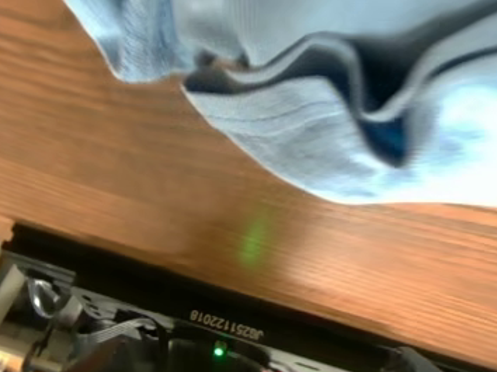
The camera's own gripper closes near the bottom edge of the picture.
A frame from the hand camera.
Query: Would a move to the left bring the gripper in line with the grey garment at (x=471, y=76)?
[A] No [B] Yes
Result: [A]
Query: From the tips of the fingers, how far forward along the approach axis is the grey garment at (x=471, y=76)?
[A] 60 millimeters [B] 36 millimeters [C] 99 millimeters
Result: [B]
